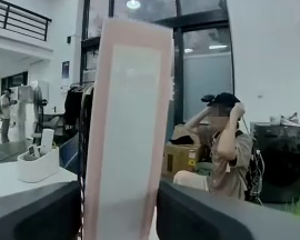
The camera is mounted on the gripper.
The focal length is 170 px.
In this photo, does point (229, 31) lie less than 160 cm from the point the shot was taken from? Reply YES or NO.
NO
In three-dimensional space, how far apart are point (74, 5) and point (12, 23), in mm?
It's about 1766 mm.
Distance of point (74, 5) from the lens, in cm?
Close to 363.6 cm.
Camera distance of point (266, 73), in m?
It's roughly 2.324 m from the lens.
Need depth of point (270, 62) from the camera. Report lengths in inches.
Close to 89.6 in.
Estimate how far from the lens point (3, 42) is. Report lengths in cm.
Close to 279.2 cm.
